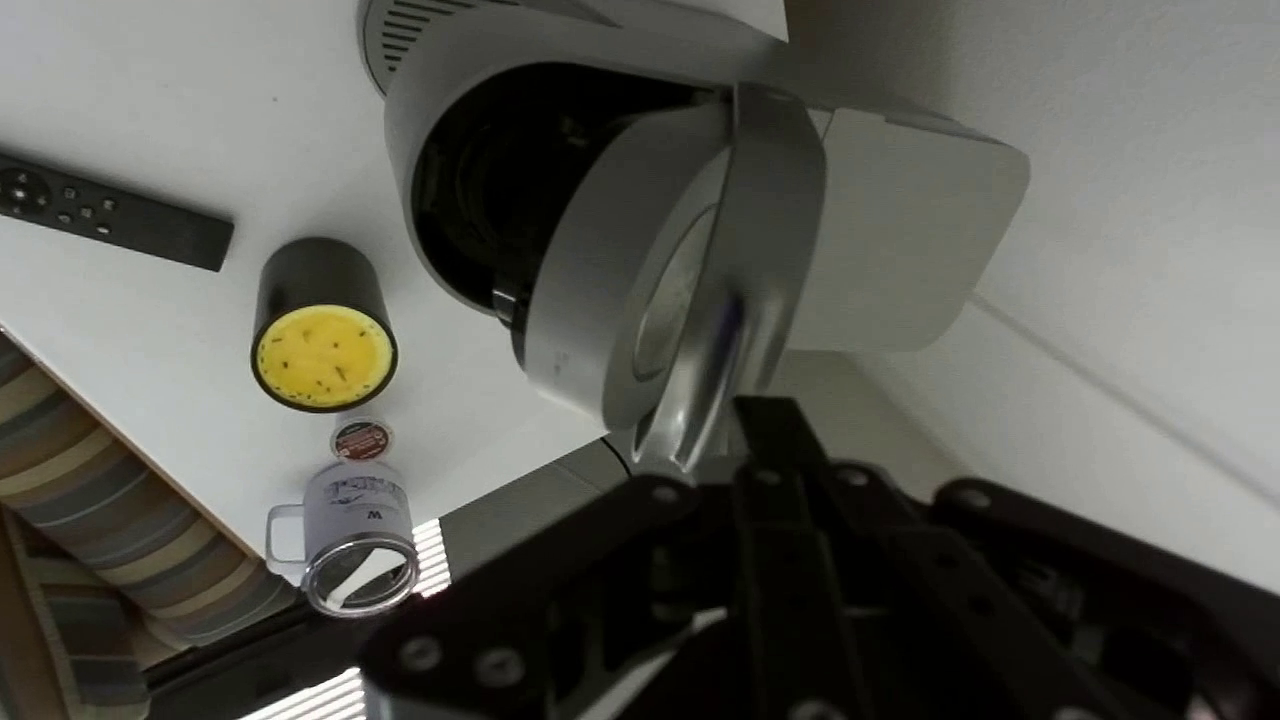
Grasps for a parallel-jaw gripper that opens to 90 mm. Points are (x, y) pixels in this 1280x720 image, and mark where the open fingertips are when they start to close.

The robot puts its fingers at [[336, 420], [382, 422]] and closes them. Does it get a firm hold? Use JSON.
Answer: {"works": false, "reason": "too_narrow"}

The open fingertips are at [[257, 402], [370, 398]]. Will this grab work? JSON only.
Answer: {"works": false, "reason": "finger_hits_object"}

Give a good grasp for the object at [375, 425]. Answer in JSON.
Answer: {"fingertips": [[316, 419], [402, 418]]}

